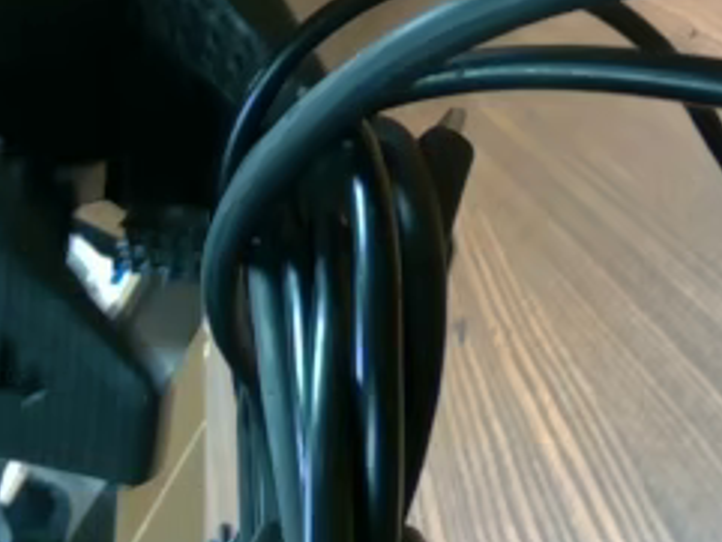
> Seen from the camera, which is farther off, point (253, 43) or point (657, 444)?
point (657, 444)
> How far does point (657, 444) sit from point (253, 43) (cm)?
21.1
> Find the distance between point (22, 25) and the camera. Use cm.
14.9
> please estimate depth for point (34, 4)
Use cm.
14.9
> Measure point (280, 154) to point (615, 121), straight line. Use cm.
35.1
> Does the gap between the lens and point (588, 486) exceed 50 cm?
No
